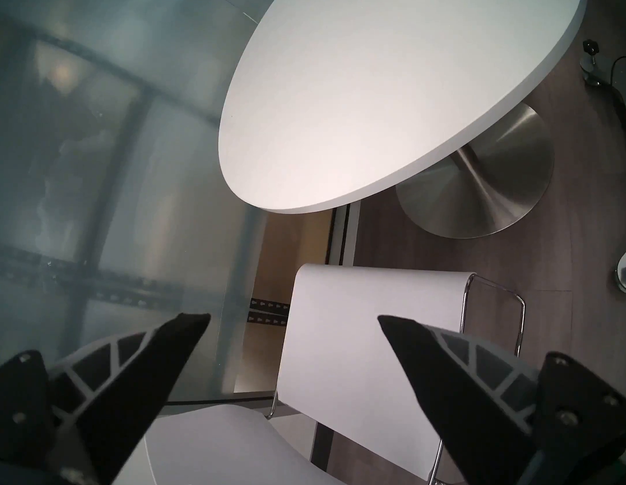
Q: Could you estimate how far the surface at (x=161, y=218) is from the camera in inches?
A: 30.4
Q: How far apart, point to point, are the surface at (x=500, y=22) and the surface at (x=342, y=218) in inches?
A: 42.4
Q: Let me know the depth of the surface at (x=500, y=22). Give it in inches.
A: 10.1
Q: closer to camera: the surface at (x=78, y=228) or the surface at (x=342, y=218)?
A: surface at (x=78, y=228)
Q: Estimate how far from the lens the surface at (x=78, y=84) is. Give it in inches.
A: 23.9
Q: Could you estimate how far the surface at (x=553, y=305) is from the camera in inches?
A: 28.6
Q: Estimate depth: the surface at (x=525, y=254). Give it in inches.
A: 32.2
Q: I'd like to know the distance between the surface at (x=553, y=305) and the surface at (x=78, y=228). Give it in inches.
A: 50.8
